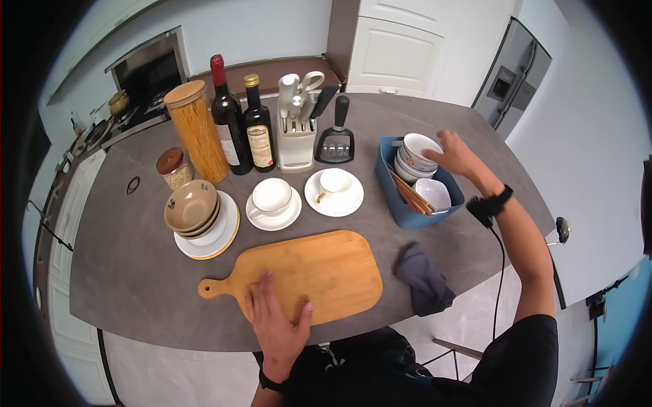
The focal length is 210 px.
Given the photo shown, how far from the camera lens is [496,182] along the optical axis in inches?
11.70

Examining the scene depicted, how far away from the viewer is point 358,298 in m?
0.384

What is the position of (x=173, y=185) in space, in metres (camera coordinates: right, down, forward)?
(-0.459, -0.058, 0.442)

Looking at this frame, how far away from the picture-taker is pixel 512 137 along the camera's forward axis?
1.748m

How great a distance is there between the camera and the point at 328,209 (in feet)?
1.563

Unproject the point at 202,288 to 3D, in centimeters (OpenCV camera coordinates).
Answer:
(-28.8, 17.2, 34.3)

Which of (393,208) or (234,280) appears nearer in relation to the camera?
(234,280)

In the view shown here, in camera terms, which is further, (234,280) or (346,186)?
(346,186)

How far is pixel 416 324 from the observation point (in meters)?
1.262

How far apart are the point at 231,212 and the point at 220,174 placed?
145 mm

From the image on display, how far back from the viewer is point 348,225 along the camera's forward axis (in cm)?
48.5

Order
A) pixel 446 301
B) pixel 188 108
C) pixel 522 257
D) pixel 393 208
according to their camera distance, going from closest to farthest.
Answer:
pixel 522 257 → pixel 188 108 → pixel 446 301 → pixel 393 208

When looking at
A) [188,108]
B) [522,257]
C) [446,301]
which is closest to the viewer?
[522,257]

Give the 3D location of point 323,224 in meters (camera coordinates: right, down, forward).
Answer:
(-0.037, 0.042, 0.474)

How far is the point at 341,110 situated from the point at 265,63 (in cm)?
137.2

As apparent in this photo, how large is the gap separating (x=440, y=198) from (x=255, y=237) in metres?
0.455

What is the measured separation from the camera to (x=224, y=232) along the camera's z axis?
415mm

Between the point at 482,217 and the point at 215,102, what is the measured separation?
0.612 meters

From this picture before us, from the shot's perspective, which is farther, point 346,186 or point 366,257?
point 346,186

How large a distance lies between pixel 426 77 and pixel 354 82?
535 millimetres

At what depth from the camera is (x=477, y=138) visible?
0.819 metres

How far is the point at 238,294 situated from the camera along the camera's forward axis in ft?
1.168

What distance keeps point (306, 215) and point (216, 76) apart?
37.1cm
